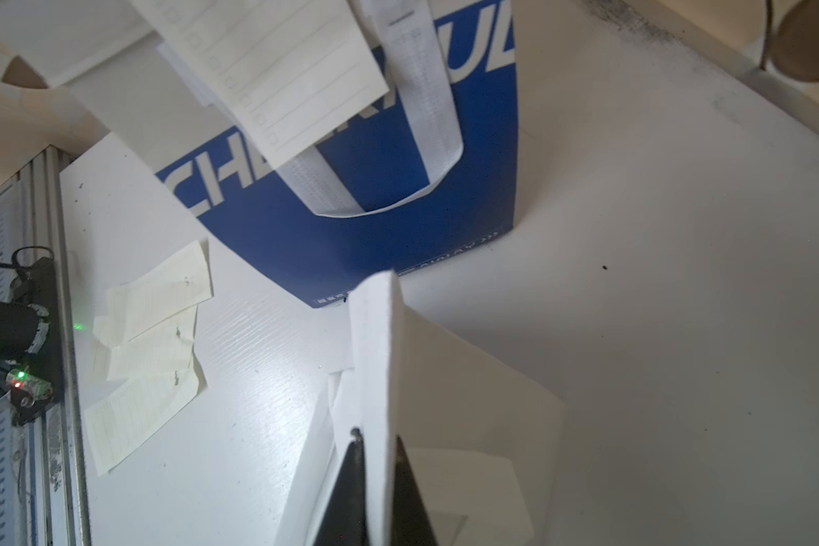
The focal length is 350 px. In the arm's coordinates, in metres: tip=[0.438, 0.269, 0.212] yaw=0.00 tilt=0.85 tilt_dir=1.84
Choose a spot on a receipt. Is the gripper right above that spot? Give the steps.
Receipt: pixel (260, 38)
Spot straight below the gripper: (442, 420)
Offset right in the image: about -0.047 m
Offset up in the image: about 0.149 m
Image right, in the arm's axes = (cos(yaw), sin(yaw)) = (cos(0.00), sin(0.00)) = (1.000, 0.000)
Image up, in the arm's axes = (-sin(yaw), cos(yaw)) = (0.000, 1.000)
Move = offset right * image right + offset up * image up = -0.047 * (1.000, 0.000) + 0.149 * (0.000, 1.000) = (-0.047, 0.149) m
Goal = tip + move = (0.438, 0.269) + (-0.047, 0.149) = (0.391, 0.418) m
Distance to move = sqrt((-0.047)^2 + 0.149^2) = 0.156 m
Lined up (within 0.02 m)? 0.156 >= 0.02, so no
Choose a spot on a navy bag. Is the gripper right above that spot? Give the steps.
Navy bag: pixel (373, 189)
Spot straight below the gripper: (442, 420)
Offset right in the image: about -0.023 m
Offset up in the image: about 0.131 m
Image right, in the arm's axes = (cos(yaw), sin(yaw)) = (cos(0.00), sin(0.00)) = (1.000, 0.000)
Image up, in the arm's axes = (-sin(yaw), cos(yaw)) = (0.000, 1.000)
Move = offset right * image right + offset up * image up = -0.023 * (1.000, 0.000) + 0.131 * (0.000, 1.000) = (-0.023, 0.131) m
Goal = tip + move = (0.438, 0.269) + (-0.023, 0.131) = (0.415, 0.400) m
Distance to move = sqrt((-0.023)^2 + 0.131^2) = 0.133 m
Lined up (within 0.02 m)? 0.133 >= 0.02, so no
